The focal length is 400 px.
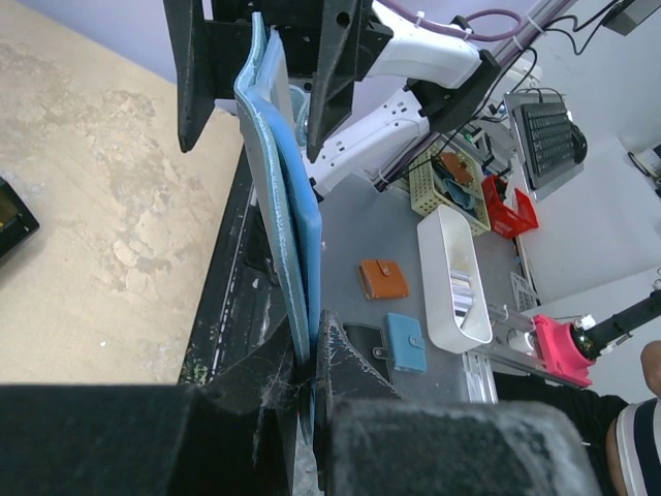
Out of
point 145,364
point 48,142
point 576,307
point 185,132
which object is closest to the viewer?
point 185,132

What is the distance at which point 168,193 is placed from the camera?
645 mm

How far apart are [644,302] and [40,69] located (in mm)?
1192

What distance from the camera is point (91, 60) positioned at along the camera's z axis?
695 mm

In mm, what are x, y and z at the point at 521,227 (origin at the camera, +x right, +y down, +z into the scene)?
(1432, -183, 3089)

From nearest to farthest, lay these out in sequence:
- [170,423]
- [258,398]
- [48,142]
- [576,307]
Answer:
[170,423], [258,398], [48,142], [576,307]

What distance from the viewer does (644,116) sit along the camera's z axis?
251.7 centimetres

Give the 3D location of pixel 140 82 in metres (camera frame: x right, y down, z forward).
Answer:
(-0.360, -0.313, 0.736)

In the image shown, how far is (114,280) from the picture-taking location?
0.527 metres

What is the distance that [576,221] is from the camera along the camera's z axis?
279.4cm

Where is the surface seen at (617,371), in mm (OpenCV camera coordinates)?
(1460, 622, 2059)

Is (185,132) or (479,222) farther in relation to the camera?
(479,222)

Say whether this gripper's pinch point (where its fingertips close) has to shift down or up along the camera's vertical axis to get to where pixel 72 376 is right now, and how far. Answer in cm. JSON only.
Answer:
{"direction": "down", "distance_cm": 11.6}

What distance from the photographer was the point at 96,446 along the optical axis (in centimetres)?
3.0

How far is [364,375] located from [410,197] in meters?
0.985

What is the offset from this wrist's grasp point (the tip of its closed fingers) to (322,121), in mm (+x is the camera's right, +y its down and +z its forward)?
(1, -98, 77)

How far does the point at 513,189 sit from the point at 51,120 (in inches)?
125.43

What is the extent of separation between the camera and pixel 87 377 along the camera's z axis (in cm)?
45.5

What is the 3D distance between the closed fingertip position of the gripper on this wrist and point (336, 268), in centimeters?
61.4

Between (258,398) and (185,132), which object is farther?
(185,132)

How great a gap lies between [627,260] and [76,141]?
2825 mm

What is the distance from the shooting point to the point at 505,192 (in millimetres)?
3055

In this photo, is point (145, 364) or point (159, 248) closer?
point (145, 364)

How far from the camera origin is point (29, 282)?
1.544 feet

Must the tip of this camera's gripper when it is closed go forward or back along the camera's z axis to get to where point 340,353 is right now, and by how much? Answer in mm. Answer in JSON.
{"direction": "back", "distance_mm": 51}

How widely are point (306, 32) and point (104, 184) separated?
46.2cm

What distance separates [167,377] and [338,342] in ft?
1.543
